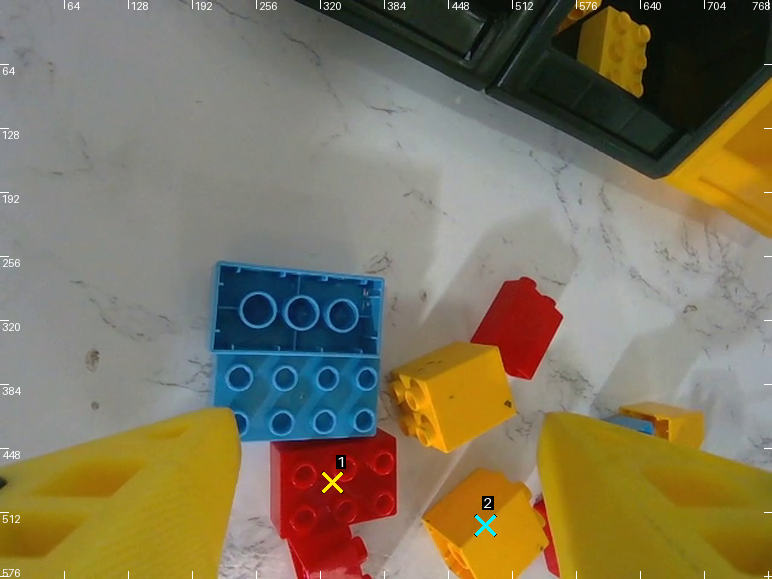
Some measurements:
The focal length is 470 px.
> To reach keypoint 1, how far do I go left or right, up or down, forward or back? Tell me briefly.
About 2.2 centimetres left, 7.9 centimetres down and 5.0 centimetres forward.
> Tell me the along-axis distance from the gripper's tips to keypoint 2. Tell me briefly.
Estimated 5.4 centimetres.
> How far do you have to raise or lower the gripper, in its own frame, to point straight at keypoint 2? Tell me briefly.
Offset is 11.0 centimetres down.
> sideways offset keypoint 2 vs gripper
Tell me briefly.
About 4.0 centimetres right.
